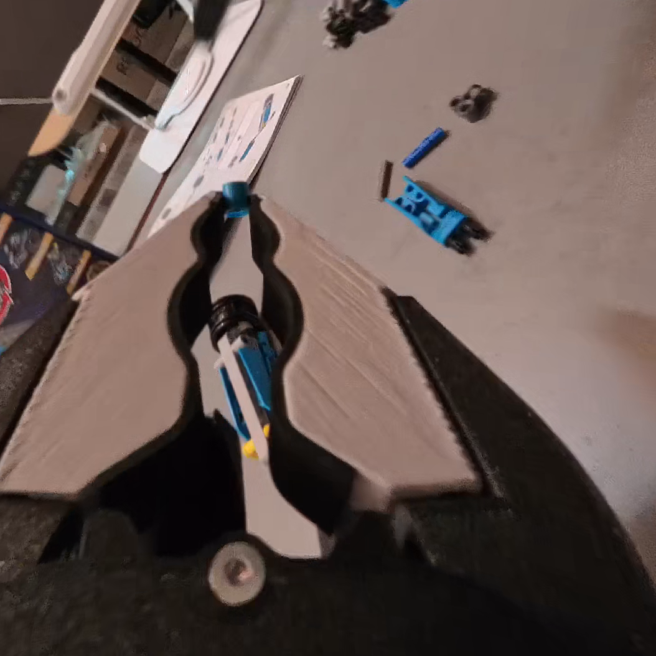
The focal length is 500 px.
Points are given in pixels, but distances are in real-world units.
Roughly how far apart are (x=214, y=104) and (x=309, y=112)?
8.11 inches

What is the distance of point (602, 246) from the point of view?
6.98 inches

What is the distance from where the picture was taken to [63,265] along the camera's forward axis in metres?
0.467

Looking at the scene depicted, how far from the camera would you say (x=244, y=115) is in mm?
419

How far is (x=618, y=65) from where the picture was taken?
191 millimetres

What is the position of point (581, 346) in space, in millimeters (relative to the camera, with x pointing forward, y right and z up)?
(173, 75, -3)

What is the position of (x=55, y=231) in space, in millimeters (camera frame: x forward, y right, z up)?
(452, -273, 97)

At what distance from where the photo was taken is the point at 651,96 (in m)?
0.180

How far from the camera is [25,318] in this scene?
0.457 metres

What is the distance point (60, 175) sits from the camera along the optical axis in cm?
381.0

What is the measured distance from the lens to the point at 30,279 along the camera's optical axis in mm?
449

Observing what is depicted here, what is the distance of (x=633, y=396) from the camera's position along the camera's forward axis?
0.160 metres

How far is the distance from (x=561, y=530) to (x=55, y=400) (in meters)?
0.068

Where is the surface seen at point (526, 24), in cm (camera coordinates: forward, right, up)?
(22.7, 8.9, 14.1)
